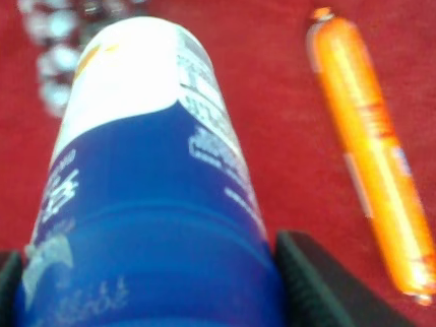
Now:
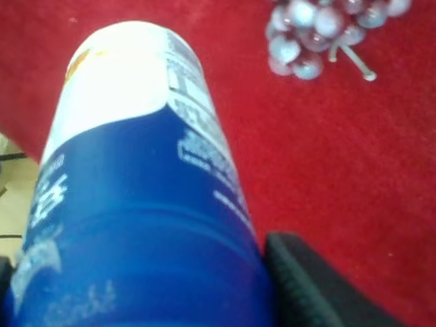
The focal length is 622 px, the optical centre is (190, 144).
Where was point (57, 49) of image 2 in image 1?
out of view
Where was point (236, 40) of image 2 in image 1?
[14, 86]
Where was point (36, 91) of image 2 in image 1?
out of view
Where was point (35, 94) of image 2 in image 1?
out of view
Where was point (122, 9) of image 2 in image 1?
out of view
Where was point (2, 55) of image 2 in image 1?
out of view
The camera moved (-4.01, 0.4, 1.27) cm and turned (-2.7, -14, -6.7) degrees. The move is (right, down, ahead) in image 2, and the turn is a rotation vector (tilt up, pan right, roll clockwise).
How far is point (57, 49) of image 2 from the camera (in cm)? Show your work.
In image 1: out of view, so can't triangulate
Estimated depth ~ 53.2 cm
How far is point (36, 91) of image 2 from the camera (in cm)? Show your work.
In image 1: out of view, so can't triangulate
Estimated depth ~ 54.9 cm
